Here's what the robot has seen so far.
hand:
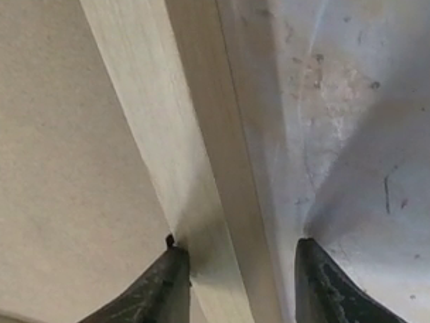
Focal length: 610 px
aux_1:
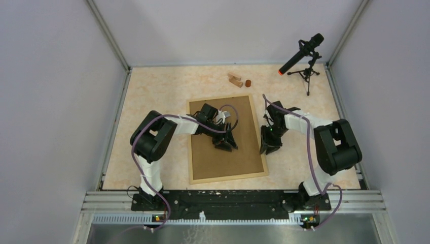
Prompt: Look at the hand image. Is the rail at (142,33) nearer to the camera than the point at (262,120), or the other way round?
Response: That would be the rail at (142,33).

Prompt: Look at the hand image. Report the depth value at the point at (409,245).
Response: I'd estimate 13.3 cm.

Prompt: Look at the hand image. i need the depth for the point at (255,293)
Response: Around 15.2 cm.

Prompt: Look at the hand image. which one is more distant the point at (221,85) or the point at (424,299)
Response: The more distant is the point at (424,299).

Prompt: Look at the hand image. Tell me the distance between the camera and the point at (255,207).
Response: It's 14.0 cm away.

